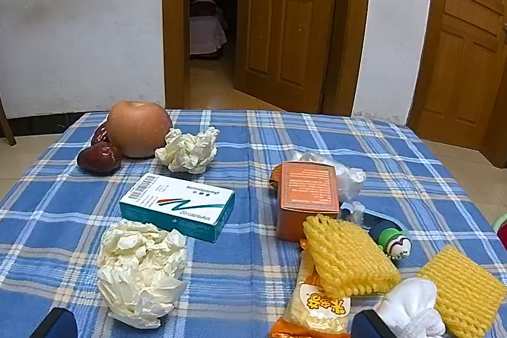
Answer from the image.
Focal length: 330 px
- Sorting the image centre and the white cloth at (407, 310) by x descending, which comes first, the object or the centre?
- The object
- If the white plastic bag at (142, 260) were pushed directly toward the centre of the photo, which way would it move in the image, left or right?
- Right
